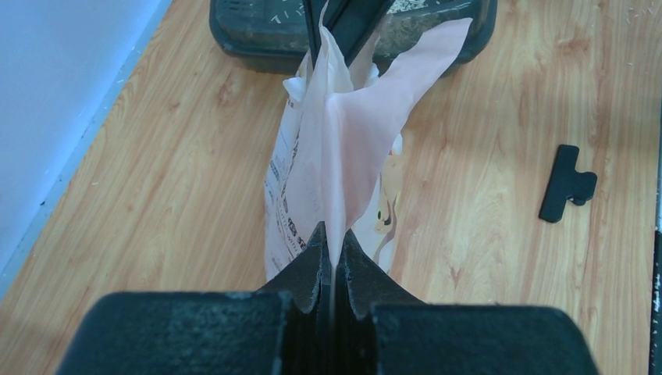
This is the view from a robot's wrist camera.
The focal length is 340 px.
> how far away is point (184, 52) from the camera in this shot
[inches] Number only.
19.4
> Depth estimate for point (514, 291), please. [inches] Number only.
14.5
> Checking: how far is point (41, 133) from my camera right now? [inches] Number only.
16.8
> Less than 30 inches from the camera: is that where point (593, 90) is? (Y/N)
Y.
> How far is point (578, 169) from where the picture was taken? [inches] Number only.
15.9
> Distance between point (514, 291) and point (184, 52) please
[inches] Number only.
21.2
